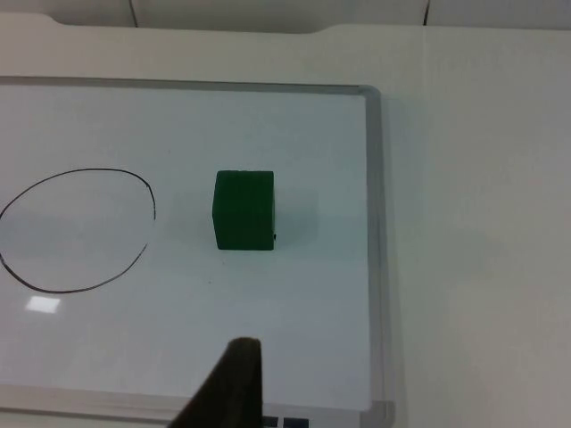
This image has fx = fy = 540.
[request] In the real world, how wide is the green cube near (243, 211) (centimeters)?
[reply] 4.9 cm
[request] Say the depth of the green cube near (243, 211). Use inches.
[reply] 17.1 in
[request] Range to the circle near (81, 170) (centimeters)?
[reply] 54.2 cm
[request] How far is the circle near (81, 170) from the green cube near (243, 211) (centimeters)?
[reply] 20.4 cm
